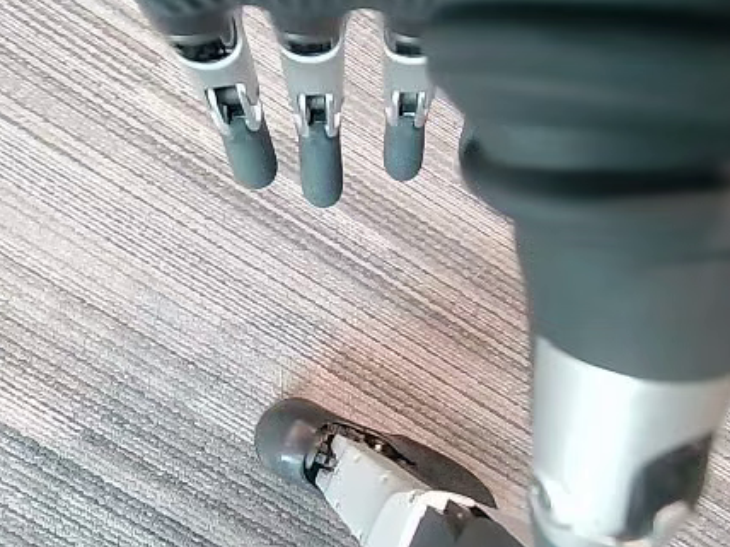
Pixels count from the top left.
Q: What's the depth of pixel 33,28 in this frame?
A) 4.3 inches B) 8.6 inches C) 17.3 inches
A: C)
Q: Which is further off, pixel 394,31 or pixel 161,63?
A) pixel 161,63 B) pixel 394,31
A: A)
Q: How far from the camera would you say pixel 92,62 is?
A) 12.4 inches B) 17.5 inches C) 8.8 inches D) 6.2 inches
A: B)
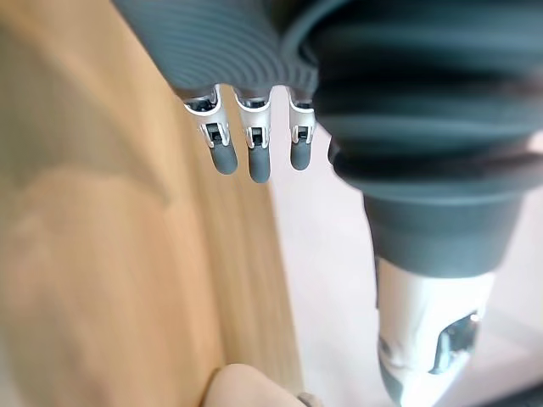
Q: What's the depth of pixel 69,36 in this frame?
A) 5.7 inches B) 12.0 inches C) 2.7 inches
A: A)
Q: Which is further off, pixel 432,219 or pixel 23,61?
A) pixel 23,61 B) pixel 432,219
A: A)
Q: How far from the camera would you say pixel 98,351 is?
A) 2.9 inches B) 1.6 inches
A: A)
